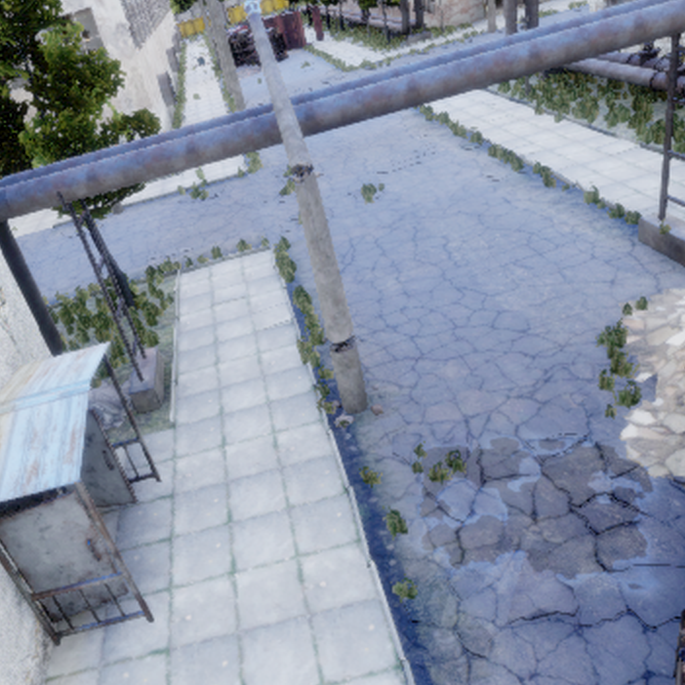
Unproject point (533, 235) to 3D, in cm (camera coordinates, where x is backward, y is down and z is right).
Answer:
(-1716, -284, 485)

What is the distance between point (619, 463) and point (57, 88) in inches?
537

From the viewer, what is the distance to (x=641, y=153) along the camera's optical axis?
2049cm

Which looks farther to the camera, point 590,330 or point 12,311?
point 590,330

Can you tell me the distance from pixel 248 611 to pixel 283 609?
51 cm

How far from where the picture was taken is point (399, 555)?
937 cm

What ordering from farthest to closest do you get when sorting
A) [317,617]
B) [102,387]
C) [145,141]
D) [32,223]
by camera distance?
[32,223] > [102,387] > [145,141] > [317,617]

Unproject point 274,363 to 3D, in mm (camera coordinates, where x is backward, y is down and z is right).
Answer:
(-14100, 472, -1623)

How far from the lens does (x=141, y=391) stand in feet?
42.7

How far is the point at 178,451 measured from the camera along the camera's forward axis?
12048 mm

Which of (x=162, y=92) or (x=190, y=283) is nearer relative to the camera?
(x=190, y=283)

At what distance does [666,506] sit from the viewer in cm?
948

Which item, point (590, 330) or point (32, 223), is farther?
point (32, 223)

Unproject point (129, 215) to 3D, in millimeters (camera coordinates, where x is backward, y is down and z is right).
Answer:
(-25540, -5448, -9175)

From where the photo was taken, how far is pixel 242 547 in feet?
32.4

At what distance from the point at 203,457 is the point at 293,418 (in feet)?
6.27

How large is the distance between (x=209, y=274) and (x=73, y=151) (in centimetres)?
590

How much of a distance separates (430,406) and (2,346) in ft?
25.0

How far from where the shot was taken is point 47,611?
8.86 m

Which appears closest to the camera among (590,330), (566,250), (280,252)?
(590,330)

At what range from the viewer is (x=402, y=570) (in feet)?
30.0

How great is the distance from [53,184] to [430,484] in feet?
27.3

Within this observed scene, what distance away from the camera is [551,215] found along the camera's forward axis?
1796 centimetres
